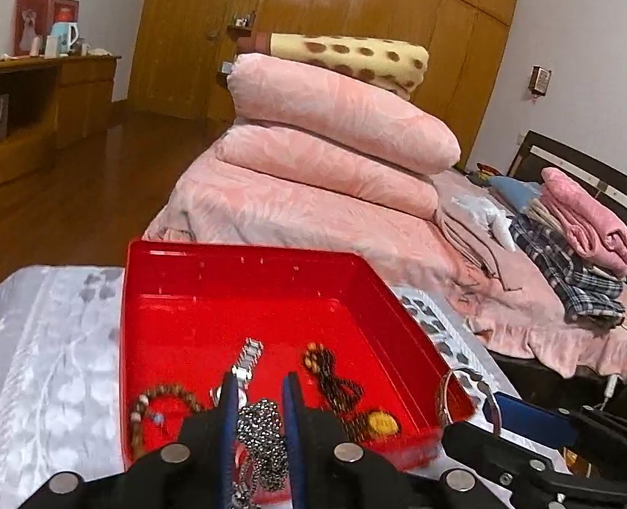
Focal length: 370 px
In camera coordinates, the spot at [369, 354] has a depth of 0.37 m.
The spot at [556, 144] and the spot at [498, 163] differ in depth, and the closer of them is the spot at [556, 144].
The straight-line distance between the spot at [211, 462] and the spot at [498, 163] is 3.36 m.
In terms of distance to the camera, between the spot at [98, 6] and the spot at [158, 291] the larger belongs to the spot at [98, 6].
